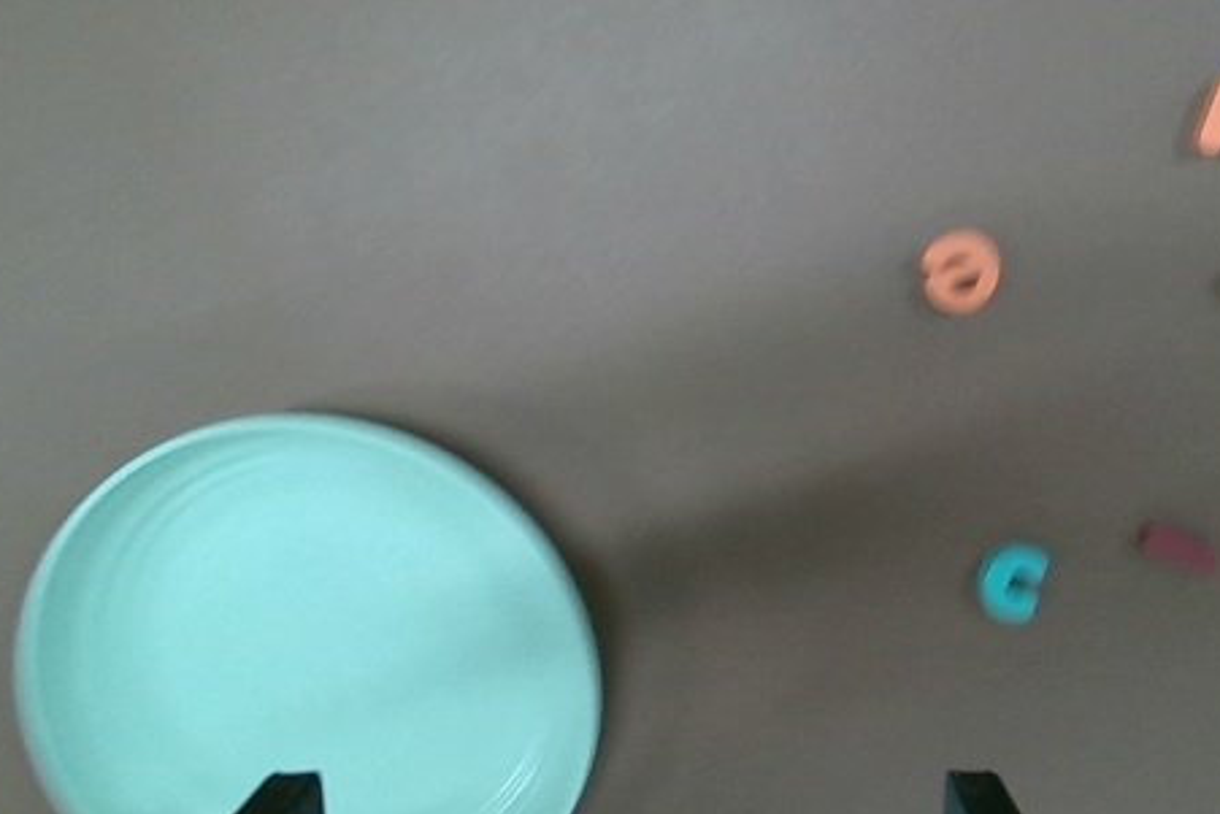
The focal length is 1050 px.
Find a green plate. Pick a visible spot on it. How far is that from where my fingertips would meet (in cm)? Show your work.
Where the fingertips would meet: pixel (637, 794), depth ≈ 16.4 cm
Green plate: pixel (290, 590), depth ≈ 37.2 cm
Ahead = object depth − fingertip depth = 37.2 − 16.4 = 20.8 cm
Right of the fingertips ≈ -13.7 cm
Down from the fingertips ≈ 0.6 cm
Total distance = √(ahead² + right² + down²) = √(20.8² + (-13.7)² + 0.6²) = 24.9 cm
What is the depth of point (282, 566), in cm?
37.1
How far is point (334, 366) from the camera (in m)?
0.363
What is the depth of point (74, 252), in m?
0.355
